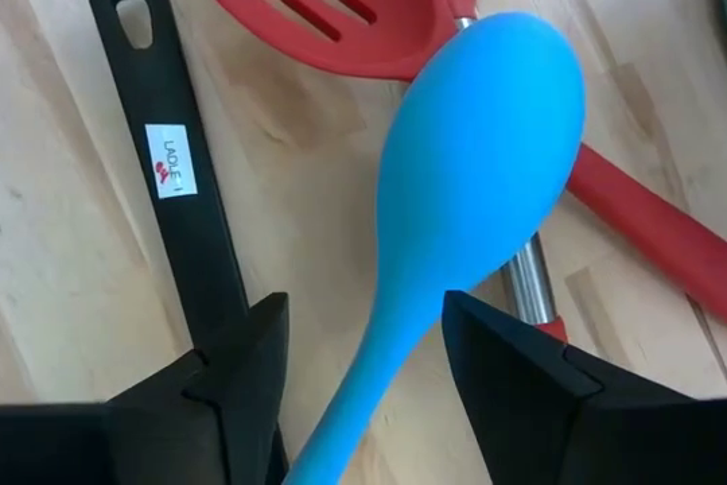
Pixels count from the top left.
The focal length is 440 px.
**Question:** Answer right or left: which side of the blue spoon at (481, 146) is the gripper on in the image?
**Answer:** Left

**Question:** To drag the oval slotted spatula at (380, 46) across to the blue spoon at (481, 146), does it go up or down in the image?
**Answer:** Down

